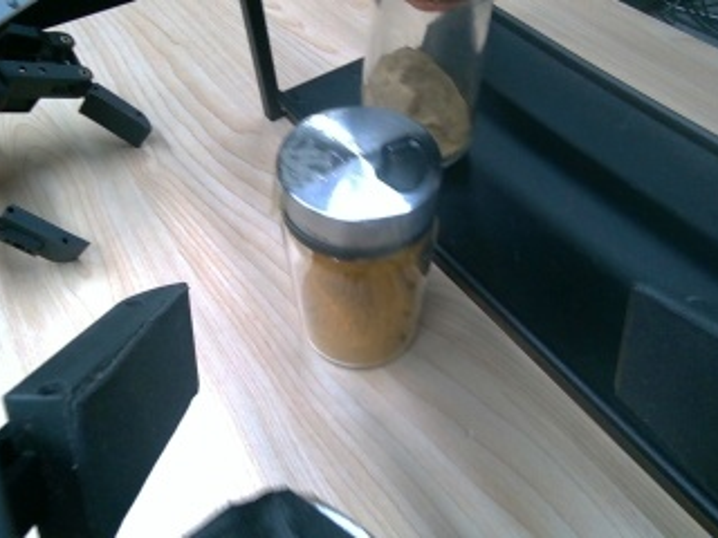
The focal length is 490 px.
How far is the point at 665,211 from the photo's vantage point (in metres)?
0.27

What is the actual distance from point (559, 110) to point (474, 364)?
0.635 ft

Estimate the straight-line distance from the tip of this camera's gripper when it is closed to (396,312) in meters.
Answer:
0.09

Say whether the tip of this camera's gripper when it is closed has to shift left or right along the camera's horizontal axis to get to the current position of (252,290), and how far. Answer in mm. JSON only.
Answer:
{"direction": "left", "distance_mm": 63}

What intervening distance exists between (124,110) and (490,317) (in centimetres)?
25.4

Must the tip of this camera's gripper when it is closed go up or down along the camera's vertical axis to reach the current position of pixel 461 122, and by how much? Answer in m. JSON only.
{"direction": "up", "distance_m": 0.093}

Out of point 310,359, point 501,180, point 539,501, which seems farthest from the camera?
point 501,180

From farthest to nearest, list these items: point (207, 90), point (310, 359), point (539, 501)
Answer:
point (207, 90) → point (310, 359) → point (539, 501)

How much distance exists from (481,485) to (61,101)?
35.9 cm

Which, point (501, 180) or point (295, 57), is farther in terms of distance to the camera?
point (295, 57)

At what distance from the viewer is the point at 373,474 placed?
196mm

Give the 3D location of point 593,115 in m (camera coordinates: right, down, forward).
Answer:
(0.153, -0.100, 0.317)

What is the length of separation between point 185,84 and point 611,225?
297 mm

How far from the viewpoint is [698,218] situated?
264 millimetres

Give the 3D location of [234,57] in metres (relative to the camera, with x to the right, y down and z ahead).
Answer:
(-0.095, -0.163, 0.372)

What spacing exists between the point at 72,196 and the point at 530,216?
26.3cm

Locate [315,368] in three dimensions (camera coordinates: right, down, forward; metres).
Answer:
(-0.020, 0.045, 0.223)

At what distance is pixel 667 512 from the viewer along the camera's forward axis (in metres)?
0.19

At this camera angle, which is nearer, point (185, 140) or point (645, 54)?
point (185, 140)

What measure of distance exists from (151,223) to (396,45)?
167 mm

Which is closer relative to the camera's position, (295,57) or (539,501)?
(539,501)

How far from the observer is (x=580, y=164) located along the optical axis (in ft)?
0.95

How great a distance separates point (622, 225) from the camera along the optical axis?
0.26 m

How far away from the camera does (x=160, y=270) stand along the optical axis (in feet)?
0.84

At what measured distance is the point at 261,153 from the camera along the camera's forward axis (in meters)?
0.31

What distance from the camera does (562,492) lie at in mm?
191

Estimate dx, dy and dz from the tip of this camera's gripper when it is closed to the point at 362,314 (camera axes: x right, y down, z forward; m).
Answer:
(-0.007, 0.012, 0.084)
